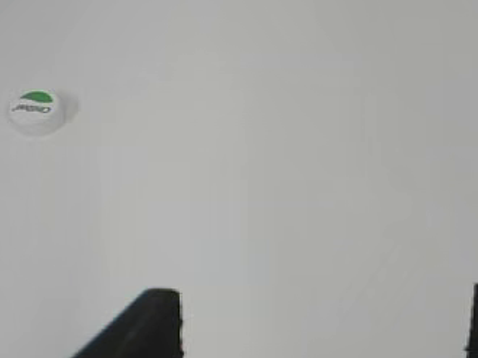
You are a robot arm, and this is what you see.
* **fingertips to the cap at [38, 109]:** 16 inches
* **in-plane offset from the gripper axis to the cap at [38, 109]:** left 7 inches, down 3 inches
